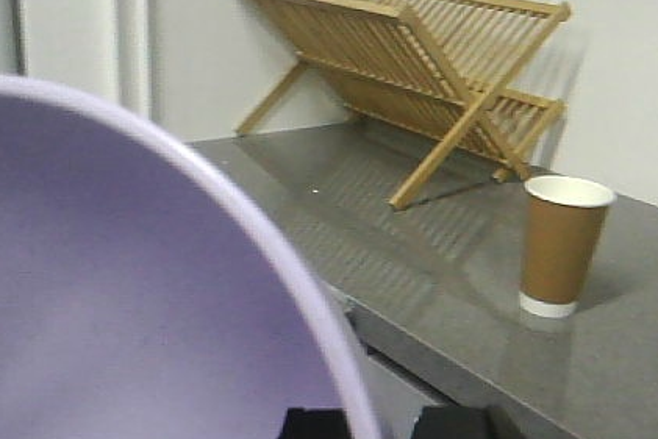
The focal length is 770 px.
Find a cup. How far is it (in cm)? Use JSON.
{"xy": [569, 205], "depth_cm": 75.0}
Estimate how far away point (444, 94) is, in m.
1.12
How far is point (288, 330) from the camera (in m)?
0.13
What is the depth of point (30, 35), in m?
1.10
